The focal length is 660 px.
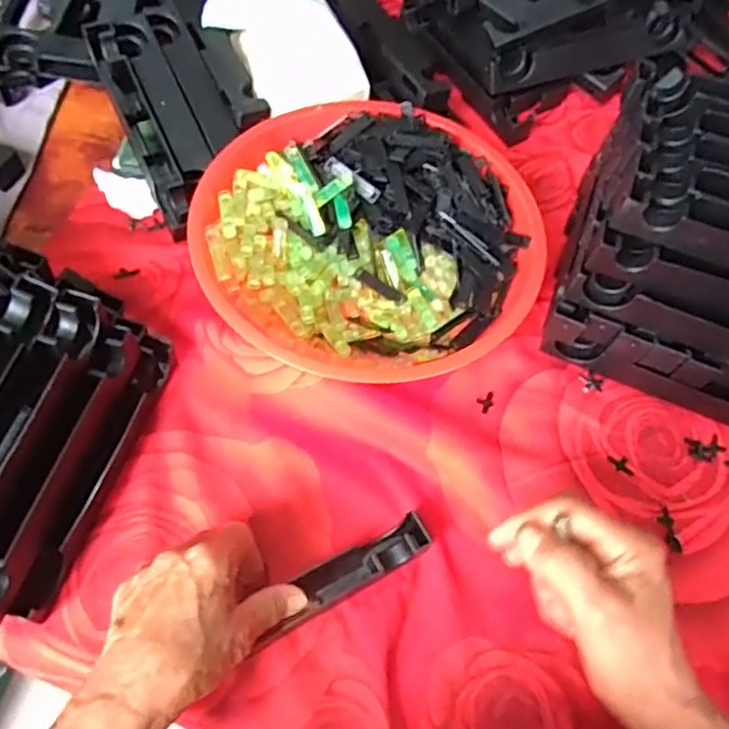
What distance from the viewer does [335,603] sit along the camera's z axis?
1.381 ft

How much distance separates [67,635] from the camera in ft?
1.326

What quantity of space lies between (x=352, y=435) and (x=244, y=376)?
94mm

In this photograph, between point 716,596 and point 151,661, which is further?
point 716,596

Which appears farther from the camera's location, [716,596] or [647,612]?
[716,596]

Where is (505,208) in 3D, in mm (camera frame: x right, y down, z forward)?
(109, -120, 511)

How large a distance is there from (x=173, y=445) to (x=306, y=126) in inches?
10.69

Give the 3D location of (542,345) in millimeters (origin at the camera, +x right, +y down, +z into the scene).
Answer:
(140, -15, 522)

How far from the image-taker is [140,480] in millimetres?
452

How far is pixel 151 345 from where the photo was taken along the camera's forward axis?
47.7 centimetres

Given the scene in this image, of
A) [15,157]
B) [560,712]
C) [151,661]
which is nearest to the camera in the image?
[151,661]

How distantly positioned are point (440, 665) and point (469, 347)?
20.7 cm

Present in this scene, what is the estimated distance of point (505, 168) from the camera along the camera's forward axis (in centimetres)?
51.8

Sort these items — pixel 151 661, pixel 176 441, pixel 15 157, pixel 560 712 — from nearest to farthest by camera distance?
1. pixel 151 661
2. pixel 560 712
3. pixel 176 441
4. pixel 15 157

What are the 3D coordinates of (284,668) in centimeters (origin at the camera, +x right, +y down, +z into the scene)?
(-4.8, 18.4, 40.1)

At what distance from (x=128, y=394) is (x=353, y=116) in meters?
0.273

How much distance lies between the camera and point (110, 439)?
44.6 cm

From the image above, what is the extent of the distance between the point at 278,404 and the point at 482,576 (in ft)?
0.607

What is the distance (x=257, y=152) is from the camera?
521mm

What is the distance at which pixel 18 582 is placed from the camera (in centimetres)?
38.2

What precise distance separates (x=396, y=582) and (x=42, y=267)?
32.9 centimetres

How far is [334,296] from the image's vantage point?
511 millimetres

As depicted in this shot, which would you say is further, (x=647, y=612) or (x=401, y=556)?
(x=401, y=556)
